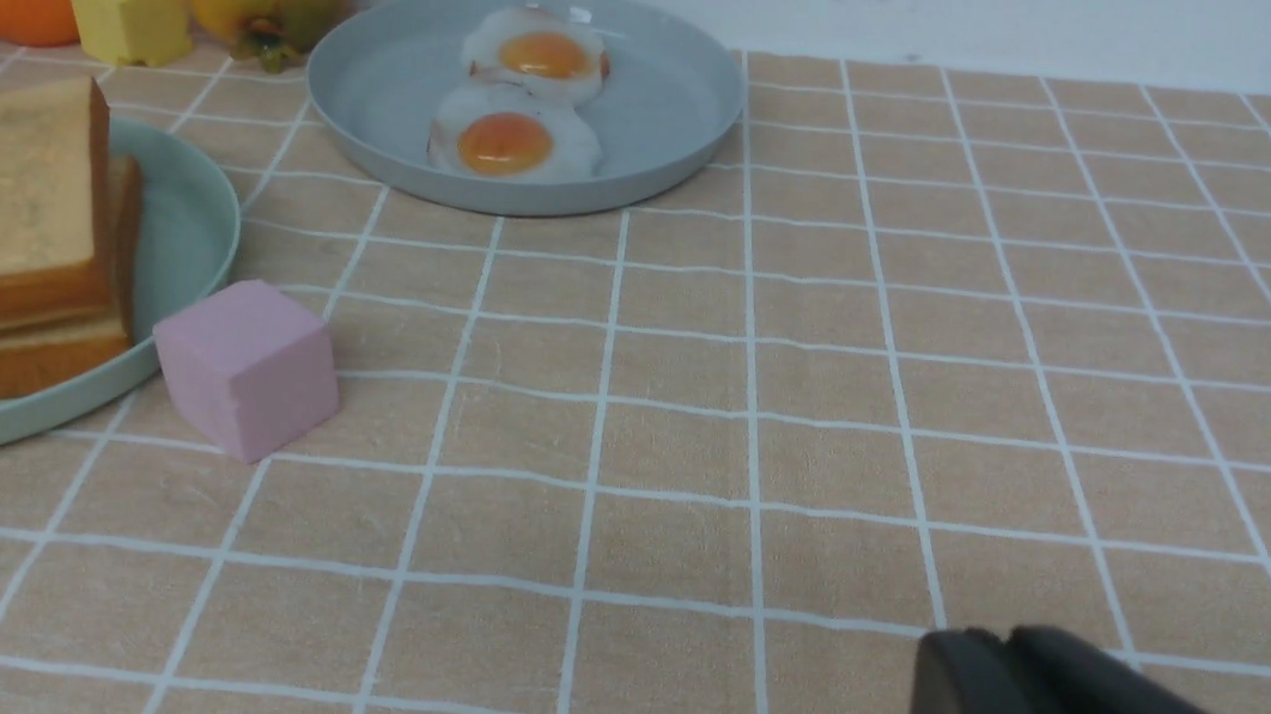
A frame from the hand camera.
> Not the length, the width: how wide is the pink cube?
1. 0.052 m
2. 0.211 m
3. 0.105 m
1. 0.052 m
